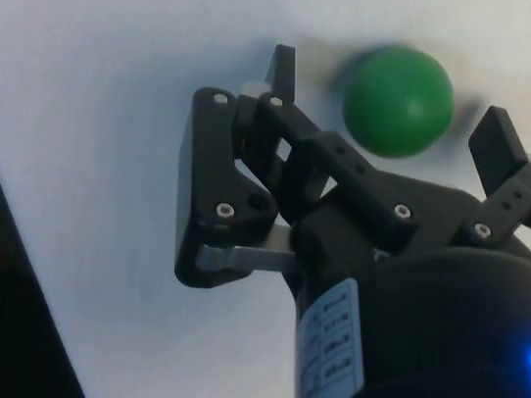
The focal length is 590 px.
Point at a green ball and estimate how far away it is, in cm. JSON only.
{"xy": [399, 93], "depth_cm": 21.7}
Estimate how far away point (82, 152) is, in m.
0.281
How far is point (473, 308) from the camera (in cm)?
10.9
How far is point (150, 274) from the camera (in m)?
0.332
